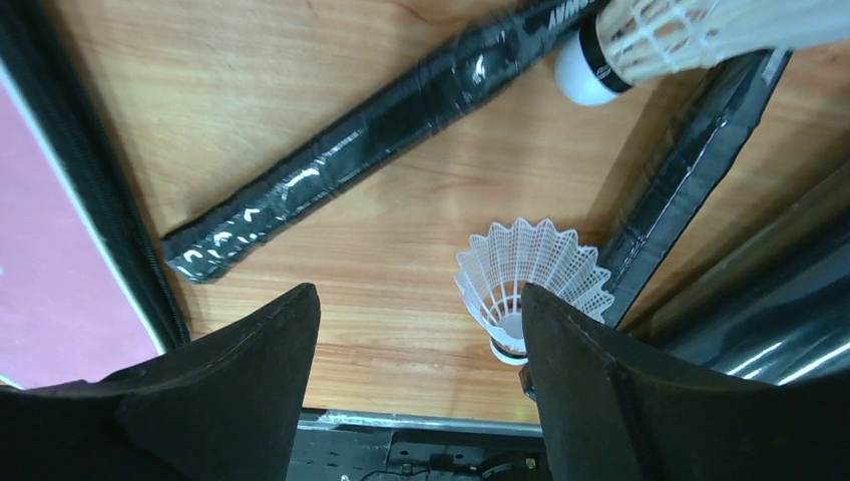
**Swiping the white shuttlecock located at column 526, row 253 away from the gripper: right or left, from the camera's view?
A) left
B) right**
B)

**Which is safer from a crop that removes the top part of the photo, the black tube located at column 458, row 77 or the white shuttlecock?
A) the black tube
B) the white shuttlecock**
B)

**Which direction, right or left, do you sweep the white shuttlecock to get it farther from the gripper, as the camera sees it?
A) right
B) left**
A)

